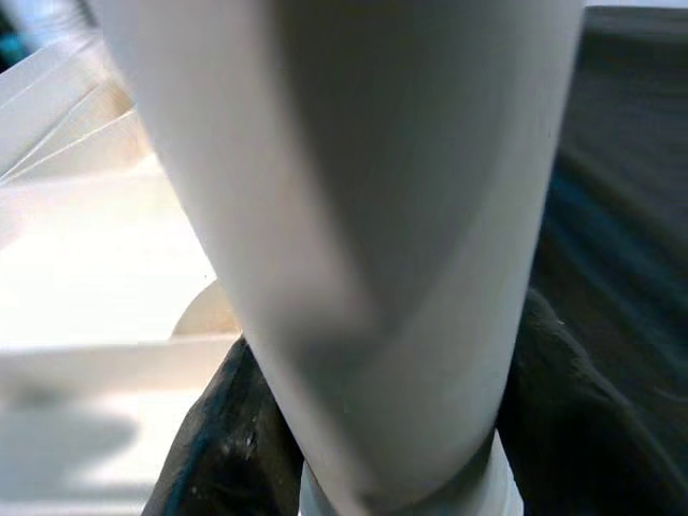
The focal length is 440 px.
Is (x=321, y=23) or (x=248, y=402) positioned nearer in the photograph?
(x=321, y=23)

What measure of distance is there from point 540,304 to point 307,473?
4.8 centimetres

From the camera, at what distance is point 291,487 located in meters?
0.067

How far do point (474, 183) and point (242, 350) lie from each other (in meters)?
0.045

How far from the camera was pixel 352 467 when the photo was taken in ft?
0.199

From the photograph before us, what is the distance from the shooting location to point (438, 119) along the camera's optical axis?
0.042 m

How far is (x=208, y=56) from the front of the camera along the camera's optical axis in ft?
0.125

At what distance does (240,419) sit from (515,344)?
41 millimetres

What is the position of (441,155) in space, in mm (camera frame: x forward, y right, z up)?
(44, 10, 10)

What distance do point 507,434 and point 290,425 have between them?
0.033 metres

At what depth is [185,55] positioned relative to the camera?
0.128 feet

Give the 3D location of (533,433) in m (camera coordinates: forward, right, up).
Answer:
(0.061, 0.027, -0.026)

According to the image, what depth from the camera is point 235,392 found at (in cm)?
6.3

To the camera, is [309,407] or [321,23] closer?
[321,23]

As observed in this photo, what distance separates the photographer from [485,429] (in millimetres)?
63

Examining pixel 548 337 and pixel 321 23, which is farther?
pixel 548 337

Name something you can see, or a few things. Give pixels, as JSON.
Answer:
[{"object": "leg", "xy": [376, 216]}]

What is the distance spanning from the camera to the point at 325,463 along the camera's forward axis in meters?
0.064
